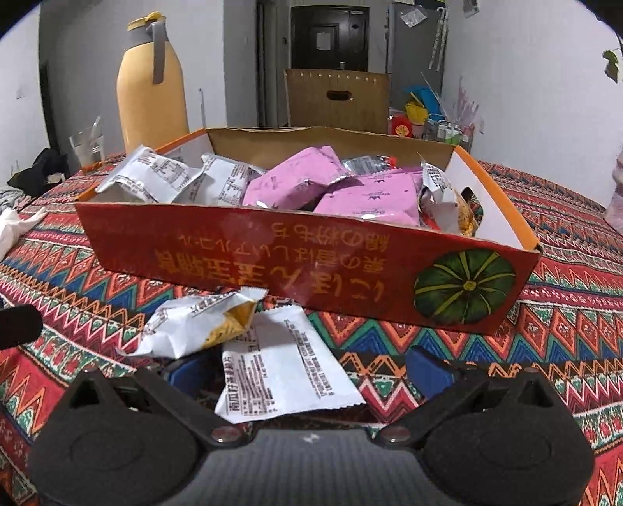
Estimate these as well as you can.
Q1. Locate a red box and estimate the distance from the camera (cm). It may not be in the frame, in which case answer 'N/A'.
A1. column 273, row 257, 15.7 cm

